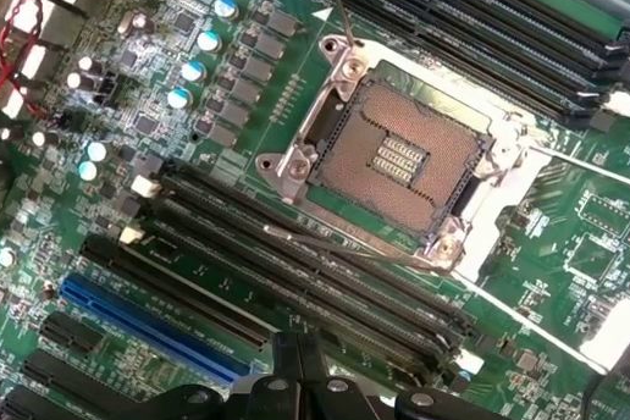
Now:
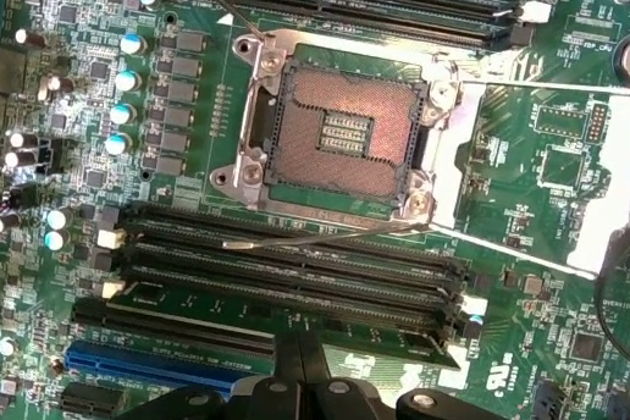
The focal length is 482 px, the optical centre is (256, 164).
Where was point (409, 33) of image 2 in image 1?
[491, 84]
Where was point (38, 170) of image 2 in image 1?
[95, 98]
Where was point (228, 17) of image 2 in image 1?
[325, 13]
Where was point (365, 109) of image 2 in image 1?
[426, 142]
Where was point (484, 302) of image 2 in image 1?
[480, 361]
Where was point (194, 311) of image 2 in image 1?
[204, 281]
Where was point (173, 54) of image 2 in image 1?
[261, 30]
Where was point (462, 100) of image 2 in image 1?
[521, 164]
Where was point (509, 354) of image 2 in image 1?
hidden
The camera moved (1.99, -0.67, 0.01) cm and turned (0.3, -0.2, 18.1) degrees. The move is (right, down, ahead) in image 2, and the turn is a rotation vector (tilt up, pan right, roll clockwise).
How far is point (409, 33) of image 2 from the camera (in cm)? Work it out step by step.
In image 1: (491, 84)
Lens distortion: small
Without the rotation = (491, 84) rotated by (-0.3, 0.2, -18.1) degrees = (457, 17)
Shift in x = 457 - 409 = 48 px
Pixels from centre = 457 - 256 = 201 px
Depth = (focal length * move right - pixels from centre * move ahead) / shift = (482 * 1.99 - 201 * 0.01) / 48 = (959.18 - 2.01) / 48 = 957.17 / 48 = 19.9 cm
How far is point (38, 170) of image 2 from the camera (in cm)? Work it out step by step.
In image 1: (95, 98)
Lens distortion: small
Without the rotation = (95, 98) rotated by (-0.3, 0.2, -18.1) degrees = (85, 154)
Shift in x = 85 - 38 = 47 px
Pixels from centre = 85 - 256 = -171 px
Depth = (focal length * move right - pixels from centre * move ahead) / shift = (482 * 1.99 - (-171) * 0.01) / 47 = (959.18 - (-1.71)) / 47 = 960.89 / 47 = 20.4 cm
